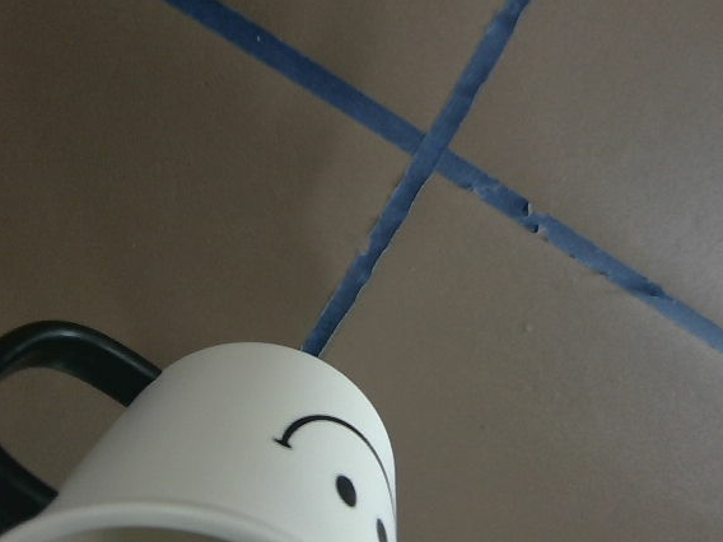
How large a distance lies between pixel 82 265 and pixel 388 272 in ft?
0.368

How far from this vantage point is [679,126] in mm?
244

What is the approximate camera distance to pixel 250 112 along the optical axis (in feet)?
0.671

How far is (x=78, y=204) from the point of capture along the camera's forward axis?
199 millimetres

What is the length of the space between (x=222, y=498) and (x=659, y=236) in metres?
0.226

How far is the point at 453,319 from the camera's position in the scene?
244mm

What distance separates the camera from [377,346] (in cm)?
23.9

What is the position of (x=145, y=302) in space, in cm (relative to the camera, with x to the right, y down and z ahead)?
(-7.9, 1.1, 21.3)

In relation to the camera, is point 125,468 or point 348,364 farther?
point 348,364

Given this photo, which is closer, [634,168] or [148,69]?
[148,69]

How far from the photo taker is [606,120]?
0.774ft

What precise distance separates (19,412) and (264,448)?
15.0cm

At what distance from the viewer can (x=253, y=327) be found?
0.738ft

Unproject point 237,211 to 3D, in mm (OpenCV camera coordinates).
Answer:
(-45, -21, 212)

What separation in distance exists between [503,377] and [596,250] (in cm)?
6.6

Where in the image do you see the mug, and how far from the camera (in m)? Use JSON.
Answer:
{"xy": [257, 470], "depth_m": 0.104}

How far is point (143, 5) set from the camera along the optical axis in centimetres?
18.8
